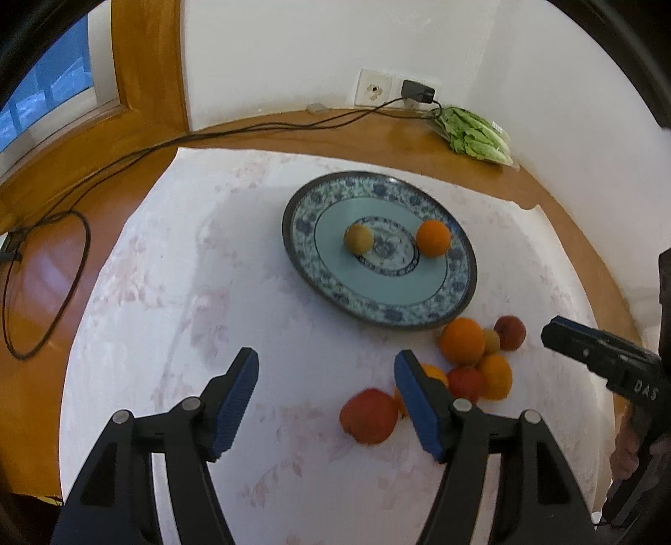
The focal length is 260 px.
**When handing tools across in bottom-to-top image order, which of the small yellow-brown fruit seen at (359, 238) or the red fruit seen at (369, 416) passes over first? Return JSON.**
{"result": "the red fruit"}

**First claim: the red fruit seen at (369, 416) is not nearer the camera than the small yellow-brown fruit seen at (359, 238). Second claim: the small yellow-brown fruit seen at (359, 238) is not nearer the camera than the red fruit seen at (369, 416). Which is mistaken, the first claim or the second claim? Return JSON.**
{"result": "the first claim"}

